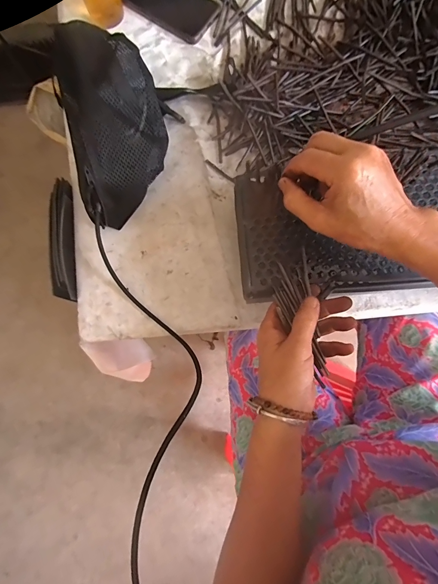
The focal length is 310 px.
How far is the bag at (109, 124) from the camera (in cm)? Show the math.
Edge pixels: (75, 20), (120, 229)
Real span ≈ 26.5 cm
Span in pixels = √((120 − 75)² + (229 − 20)²) = 214 px
Distance from the camera = focal length × real span ÷ span in pixels = 310 × 26.5 ÷ 214 = 38.4 cm
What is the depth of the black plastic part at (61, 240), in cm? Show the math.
Edge pixels: (58, 178), (64, 299)
Real span ≈ 16.1 cm
Span in pixels = √((64 − 58)² + (299 − 178)²) = 121 px
Distance from the camera = focal length × real span ÷ span in pixels = 310 × 16.1 ÷ 121 = 41.2 cm
